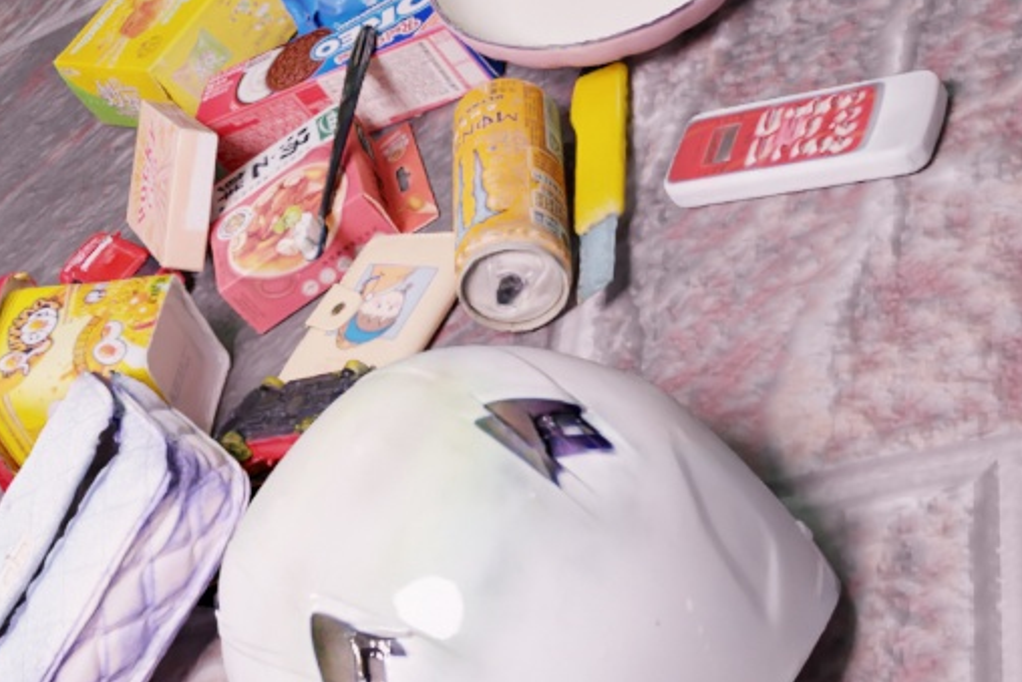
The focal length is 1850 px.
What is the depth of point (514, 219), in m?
0.920
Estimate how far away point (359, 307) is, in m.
0.970
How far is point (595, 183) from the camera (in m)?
0.946
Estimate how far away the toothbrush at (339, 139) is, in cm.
105.1
